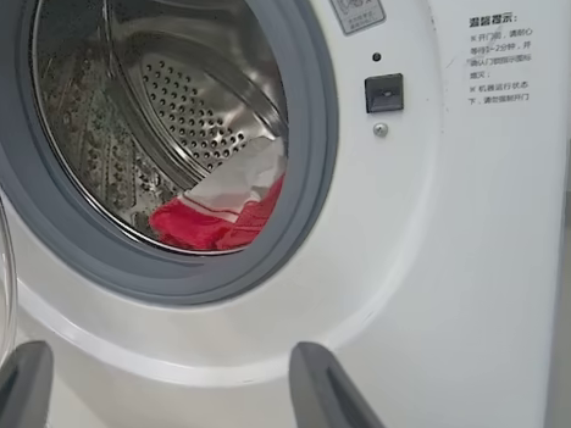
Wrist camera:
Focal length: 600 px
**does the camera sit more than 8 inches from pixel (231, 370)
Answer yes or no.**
Yes

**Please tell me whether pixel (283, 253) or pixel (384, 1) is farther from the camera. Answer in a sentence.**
That's pixel (283, 253).

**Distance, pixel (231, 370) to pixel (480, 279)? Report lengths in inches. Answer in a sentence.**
It's about 8.8 inches.

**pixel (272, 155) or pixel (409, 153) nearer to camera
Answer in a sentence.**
It looks like pixel (409, 153) is nearer.

